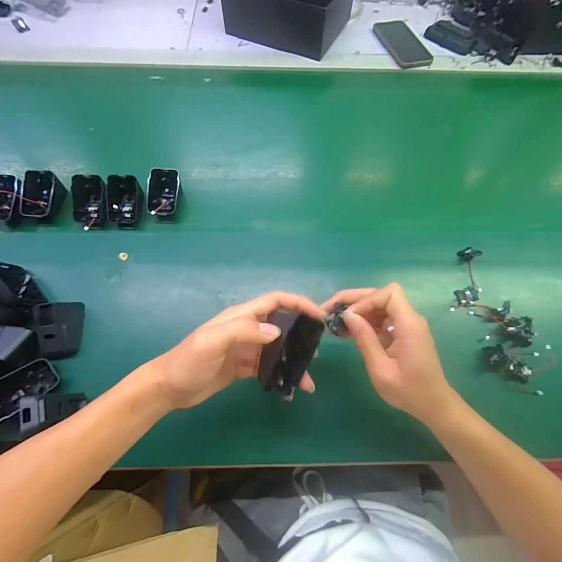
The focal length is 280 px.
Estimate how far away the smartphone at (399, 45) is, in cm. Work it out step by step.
Opposite edges: (382, 22), (421, 67)
Real size parallel to the image plane ≈ 12.8 cm
Size in pixels = √((421 − 382)² + (67 − 22)²) = 60 px
Distance from the camera = focal length × real size ÷ size in pixels = 280 × 12.8 ÷ 60 = 59.7 cm
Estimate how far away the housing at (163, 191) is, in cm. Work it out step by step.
Opposite edges: (165, 168), (161, 220)
Real size parallel to the image plane ≈ 7.9 cm
Size in pixels = √((165 − 161)² + (220 − 168)²) = 52 px
Distance from the camera = focal length × real size ÷ size in pixels = 280 × 7.9 ÷ 52 = 42.5 cm
